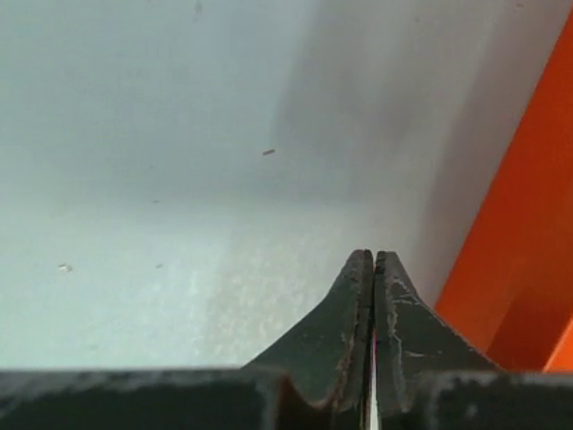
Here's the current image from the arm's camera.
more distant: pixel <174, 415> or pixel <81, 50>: Pixel <81, 50>
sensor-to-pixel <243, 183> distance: 16.1cm
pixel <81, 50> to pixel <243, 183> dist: 4.9cm
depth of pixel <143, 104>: 15.2cm
